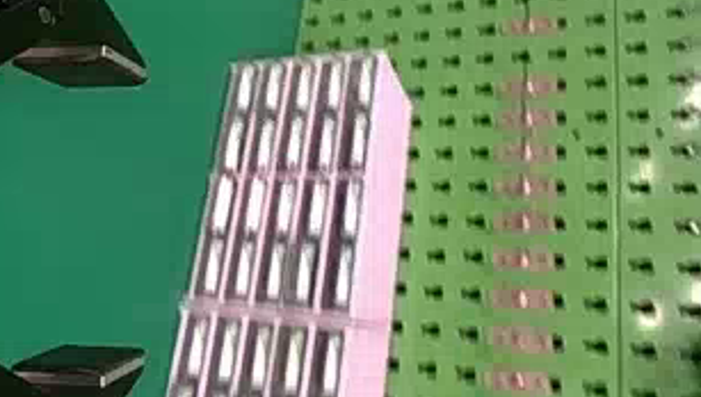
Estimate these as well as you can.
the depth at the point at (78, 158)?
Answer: About 0.468 m.
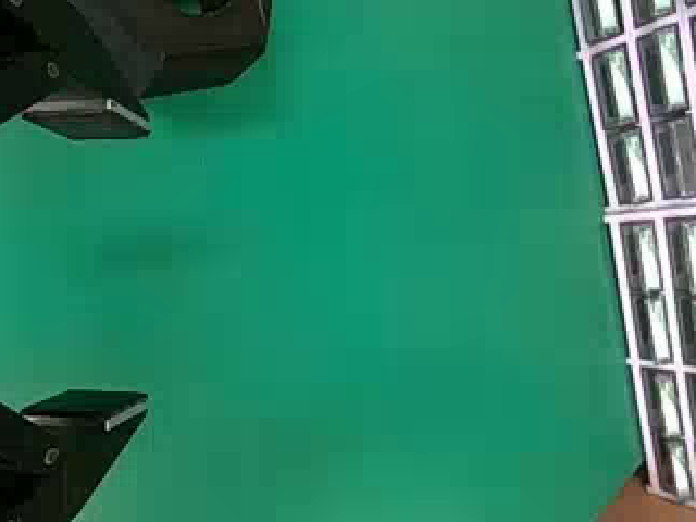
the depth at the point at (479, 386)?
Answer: About 0.381 m.
